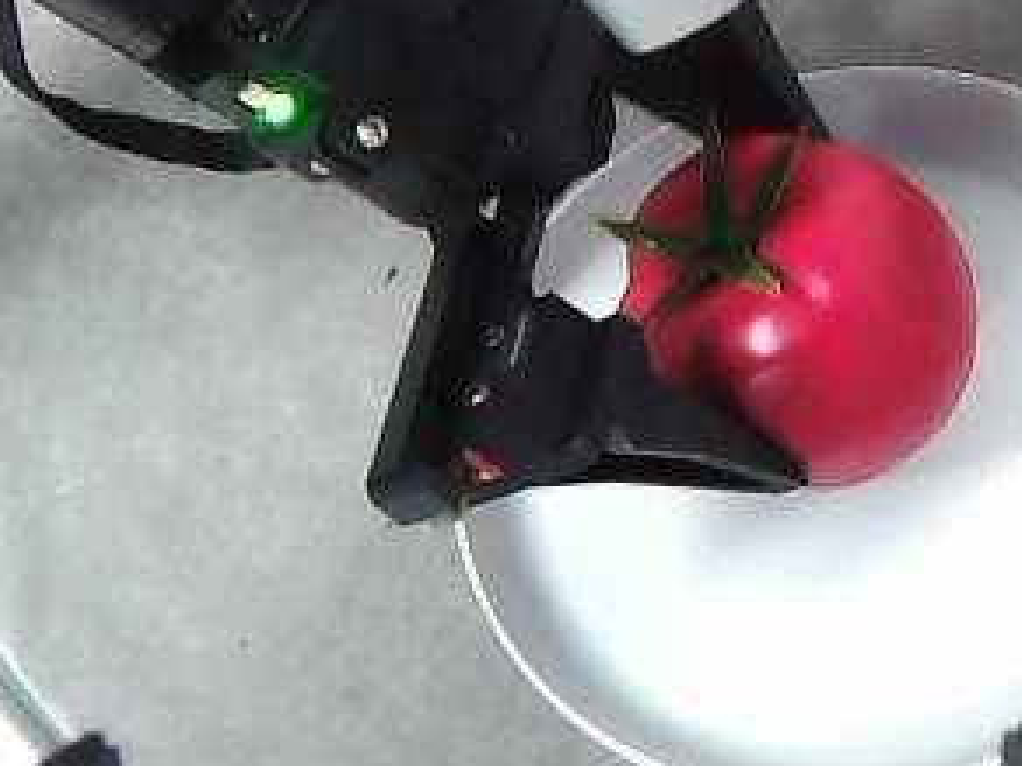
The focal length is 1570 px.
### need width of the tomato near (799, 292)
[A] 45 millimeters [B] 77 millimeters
B

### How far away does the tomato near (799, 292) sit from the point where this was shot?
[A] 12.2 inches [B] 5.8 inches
A

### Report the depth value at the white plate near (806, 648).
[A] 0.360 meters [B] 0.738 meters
A

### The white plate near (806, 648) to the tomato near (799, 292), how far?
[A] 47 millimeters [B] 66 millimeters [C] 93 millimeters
C

